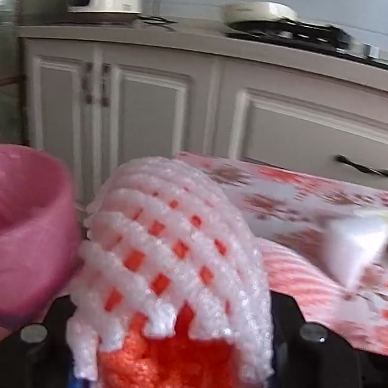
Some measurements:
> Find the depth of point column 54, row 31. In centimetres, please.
99.5 centimetres
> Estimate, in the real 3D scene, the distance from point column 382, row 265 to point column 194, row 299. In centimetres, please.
39.1 centimetres
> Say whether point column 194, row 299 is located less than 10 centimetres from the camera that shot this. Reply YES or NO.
YES
